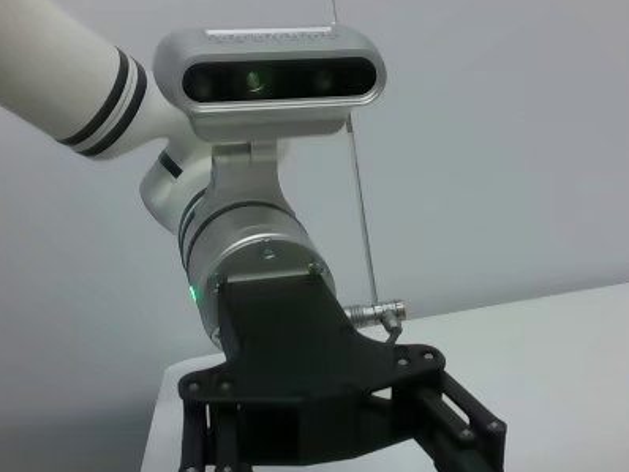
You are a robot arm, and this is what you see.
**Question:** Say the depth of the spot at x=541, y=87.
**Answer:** Roughly 0.837 m.

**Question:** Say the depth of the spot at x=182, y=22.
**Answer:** Roughly 0.807 m.

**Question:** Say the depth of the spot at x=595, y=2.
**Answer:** Roughly 0.823 m.

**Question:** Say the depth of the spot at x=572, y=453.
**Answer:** Roughly 0.586 m.

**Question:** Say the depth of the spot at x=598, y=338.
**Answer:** Roughly 0.767 m.

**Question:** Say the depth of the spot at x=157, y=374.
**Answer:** Roughly 0.862 m.

